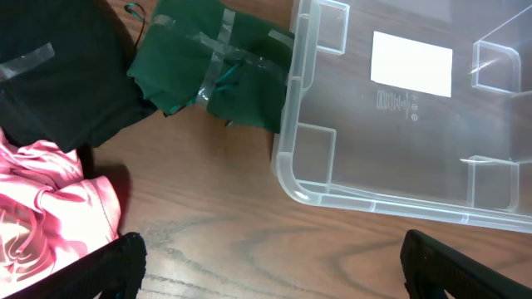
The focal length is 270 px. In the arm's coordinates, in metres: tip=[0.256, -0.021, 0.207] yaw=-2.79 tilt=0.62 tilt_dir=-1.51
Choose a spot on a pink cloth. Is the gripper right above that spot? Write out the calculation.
Pink cloth: pixel (60, 208)
Where the gripper would land: (229, 204)
Error right in the image ≈ -0.149 m
Error up in the image ≈ -0.002 m
Image right, in the arm's axes = (cos(yaw), sin(yaw)) = (cos(-2.79), sin(-2.79)) = (-0.939, -0.344)
Image up, in the arm's axes = (-sin(yaw), cos(yaw)) = (0.344, -0.939)
Move = error right × image right + error up × image up = -0.149 × (-0.939, -0.344) + (-0.002) × (0.344, -0.939) = (0.139, 0.053) m
New position = tip + move = (0.256, -0.021) + (0.139, 0.053) = (0.395, 0.032) m
Distance to move = √(0.139² + 0.053²) = 0.149 m
Lined up (within 0.02 m)? 0.149 ≥ 0.02, so no
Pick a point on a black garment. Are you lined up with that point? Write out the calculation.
Black garment: pixel (71, 100)
Where the gripper would land: (229, 204)
Error right in the image ≈ -0.149 m
Error up in the image ≈ 0.095 m
Image right, in the arm's axes = (cos(yaw), sin(yaw)) = (cos(-2.79), sin(-2.79)) = (-0.939, -0.344)
Image up, in the arm's axes = (-sin(yaw), cos(yaw)) = (0.344, -0.939)
Move = error right × image right + error up × image up = -0.149 × (-0.939, -0.344) + 0.095 × (0.344, -0.939) = (0.173, -0.038) m
New position = tip + move = (0.256, -0.021) + (0.173, -0.038) = (0.429, -0.059) m
Distance to move = √(0.173² + (-0.038)²) = 0.177 m
Lined up (within 0.02 m)? 0.177 ≥ 0.02, so no
